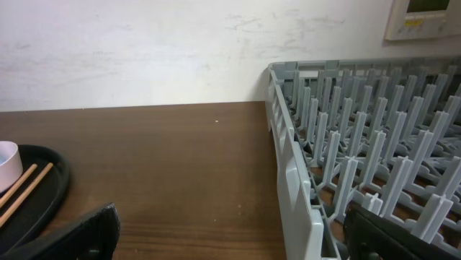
**Question:** How far sideways must you move the gripper to be aligned with the round black tray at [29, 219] in centimeters?
**Answer:** left 26

**Question:** To aim the TCP right at the round black tray, is that up or down in the image?
**Answer:** down

**Question:** The round black tray: how far in front of the fingers, along the direction the hand points in centimeters? Leave out the unit.
**Answer:** 16

